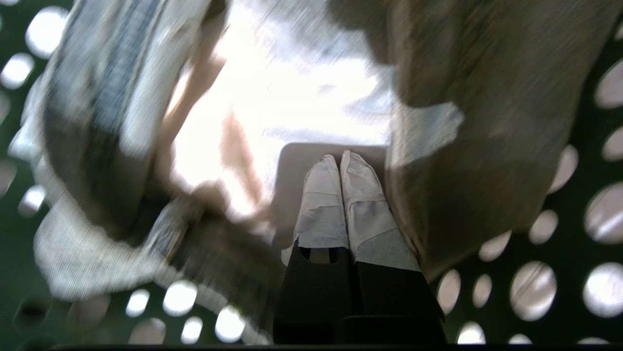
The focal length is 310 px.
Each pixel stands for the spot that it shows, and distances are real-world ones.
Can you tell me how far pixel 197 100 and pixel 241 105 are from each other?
0.076 feet

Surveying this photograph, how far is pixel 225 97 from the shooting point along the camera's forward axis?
15.7cm

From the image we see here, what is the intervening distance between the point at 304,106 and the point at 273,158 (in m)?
0.031

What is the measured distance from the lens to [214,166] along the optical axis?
15.9 centimetres

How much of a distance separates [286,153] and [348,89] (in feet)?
0.144

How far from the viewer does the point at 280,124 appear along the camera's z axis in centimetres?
16.0

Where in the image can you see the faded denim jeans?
(112, 112)

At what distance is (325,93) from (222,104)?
0.172 ft

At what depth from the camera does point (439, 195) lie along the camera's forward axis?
0.474ft

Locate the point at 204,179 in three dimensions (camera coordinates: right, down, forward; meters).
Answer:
(-0.056, 0.002, 0.158)

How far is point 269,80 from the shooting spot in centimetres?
15.6

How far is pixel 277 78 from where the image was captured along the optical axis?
156mm

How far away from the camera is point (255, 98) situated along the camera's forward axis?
0.518 ft

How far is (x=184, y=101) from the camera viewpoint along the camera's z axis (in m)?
0.157

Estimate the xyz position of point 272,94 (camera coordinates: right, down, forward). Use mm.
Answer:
(-21, -41, 158)
